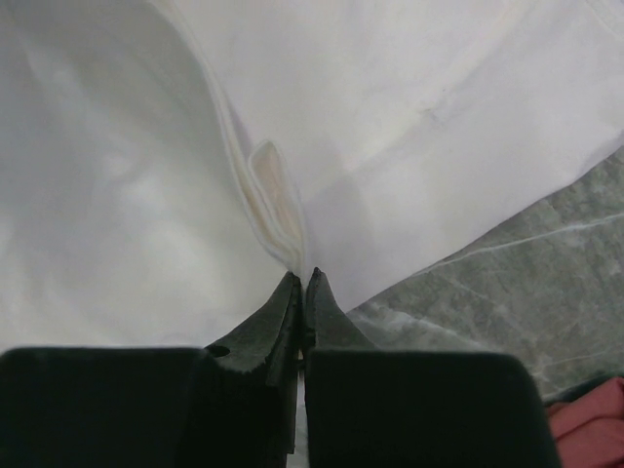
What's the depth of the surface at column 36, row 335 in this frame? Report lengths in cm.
19.7
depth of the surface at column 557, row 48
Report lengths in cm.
19.9
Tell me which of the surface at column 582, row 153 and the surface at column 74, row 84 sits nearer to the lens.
surface at column 74, row 84
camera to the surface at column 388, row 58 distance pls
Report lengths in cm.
18.9
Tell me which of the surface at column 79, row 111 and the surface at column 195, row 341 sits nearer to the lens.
surface at column 79, row 111
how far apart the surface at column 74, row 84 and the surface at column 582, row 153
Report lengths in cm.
26.6
